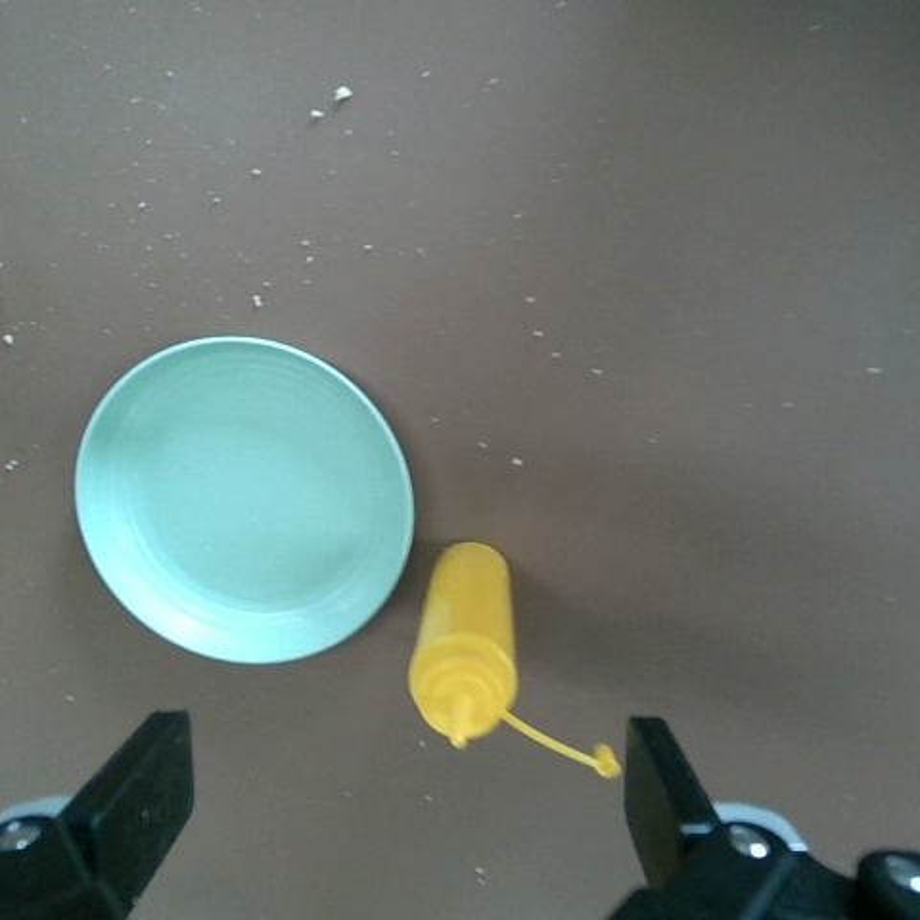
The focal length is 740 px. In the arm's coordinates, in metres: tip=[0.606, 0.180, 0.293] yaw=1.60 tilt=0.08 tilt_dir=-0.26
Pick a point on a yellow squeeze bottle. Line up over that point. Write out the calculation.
Yellow squeeze bottle: pixel (462, 669)
Where the gripper would land: (453, 467)
Offset right in the picture ≈ 0.007 m
Offset up in the picture ≈ -0.058 m
Picture right, in the arm's axes = (cos(yaw), sin(yaw)) = (cos(1.60), sin(1.60)) = (-0.029, 1.000)
Picture up, in the arm's axes = (-sin(yaw), cos(yaw)) = (-1.000, -0.029)
Move = offset right × picture right + offset up × picture up = 0.007 × (-0.029, 1.000) + (-0.058) × (-1.000, -0.029) = (0.058, 0.009) m
New position = tip + move = (0.606, 0.180) + (0.058, 0.009) = (0.664, 0.189) m
Distance to move = √(0.058² + 0.009²) = 0.059 m
Lined up before moving (within 0.02 m)? 0.059 ≥ 0.02, so no
